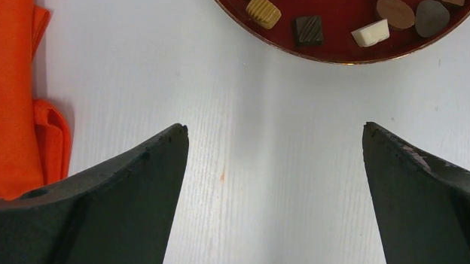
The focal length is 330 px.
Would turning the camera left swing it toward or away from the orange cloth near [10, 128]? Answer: Toward
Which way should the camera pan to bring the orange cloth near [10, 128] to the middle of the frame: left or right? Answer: Left
